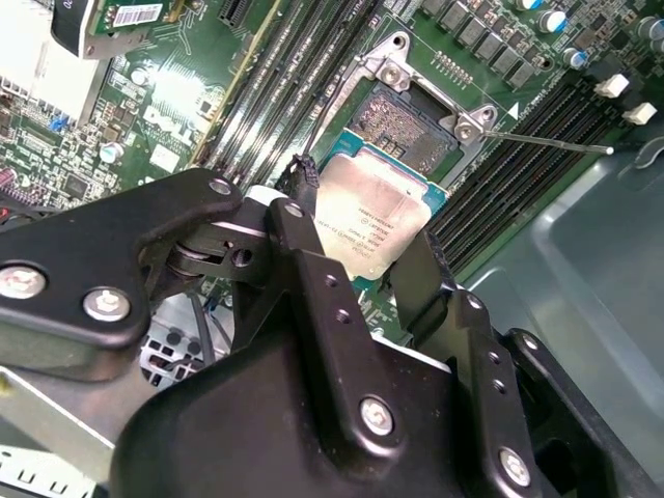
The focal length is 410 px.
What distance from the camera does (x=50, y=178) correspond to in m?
0.23

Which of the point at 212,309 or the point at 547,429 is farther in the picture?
the point at 212,309

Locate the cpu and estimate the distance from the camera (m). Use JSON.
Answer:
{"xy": [386, 214], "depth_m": 0.151}

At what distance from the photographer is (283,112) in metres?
0.20

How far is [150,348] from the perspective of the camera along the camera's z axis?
29.2cm

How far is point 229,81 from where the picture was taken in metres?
0.20

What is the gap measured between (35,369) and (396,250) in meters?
0.12

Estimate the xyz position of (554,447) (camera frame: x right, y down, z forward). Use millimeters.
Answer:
(53, 48, 96)

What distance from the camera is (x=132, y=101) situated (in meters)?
0.21

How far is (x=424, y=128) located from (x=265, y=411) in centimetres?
17.4

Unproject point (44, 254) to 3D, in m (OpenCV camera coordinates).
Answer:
(-0.045, 0.001, 0.064)

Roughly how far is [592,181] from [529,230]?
1.58 inches

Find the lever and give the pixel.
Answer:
[550, 142]

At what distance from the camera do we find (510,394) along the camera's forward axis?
0.09m

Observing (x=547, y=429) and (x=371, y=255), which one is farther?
(x=371, y=255)

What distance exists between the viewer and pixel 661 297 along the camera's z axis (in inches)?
6.10

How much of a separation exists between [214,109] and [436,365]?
170 millimetres

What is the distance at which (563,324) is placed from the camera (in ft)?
0.60

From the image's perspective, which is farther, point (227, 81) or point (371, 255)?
point (227, 81)
